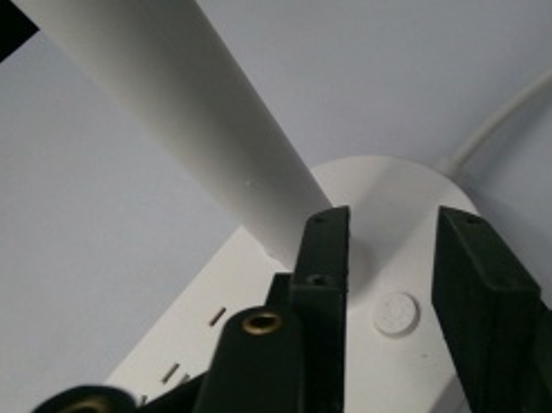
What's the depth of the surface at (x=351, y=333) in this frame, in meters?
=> 0.149m
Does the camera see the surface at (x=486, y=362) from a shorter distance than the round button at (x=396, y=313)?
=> yes
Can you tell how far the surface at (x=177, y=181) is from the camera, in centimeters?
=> 27.1cm
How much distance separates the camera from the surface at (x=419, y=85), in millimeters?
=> 230mm
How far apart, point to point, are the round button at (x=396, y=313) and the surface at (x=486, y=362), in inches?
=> 2.8in
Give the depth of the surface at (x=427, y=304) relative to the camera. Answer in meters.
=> 0.143m
